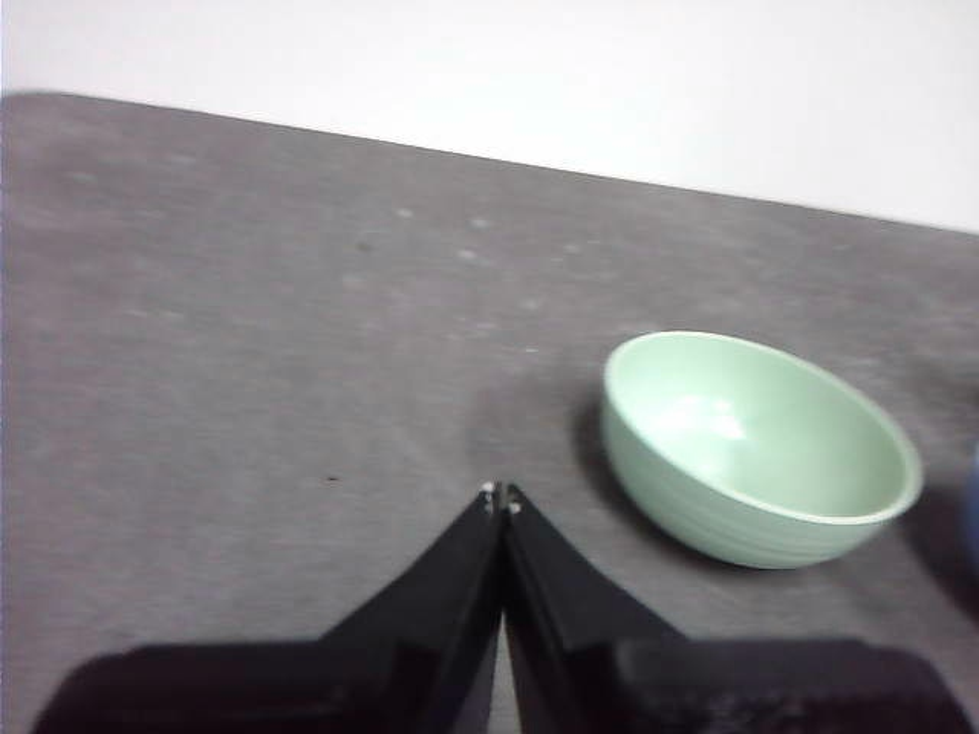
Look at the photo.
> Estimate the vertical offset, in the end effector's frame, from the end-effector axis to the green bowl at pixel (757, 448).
down by 9.6 cm
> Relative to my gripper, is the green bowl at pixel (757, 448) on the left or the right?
right
